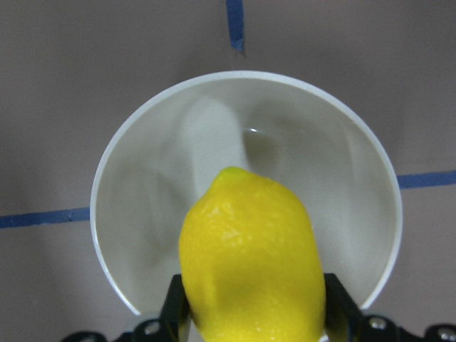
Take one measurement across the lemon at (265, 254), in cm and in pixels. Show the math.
Actual span: about 5.7 cm
Edge pixels: (179, 254), (317, 254)
Span in the image = 317 - 179 = 138 px
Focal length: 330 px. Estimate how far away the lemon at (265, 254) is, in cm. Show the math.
Depth = focal length * actual span / span in the image = 330 * 5.7 / 138 = 13.6 cm
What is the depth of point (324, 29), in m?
0.200
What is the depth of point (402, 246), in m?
0.235
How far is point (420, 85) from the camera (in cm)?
20.5
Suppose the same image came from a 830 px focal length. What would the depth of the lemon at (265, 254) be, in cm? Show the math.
Depth = focal length * actual span / span in the image = 830 * 5.7 / 138 = 34.3 cm
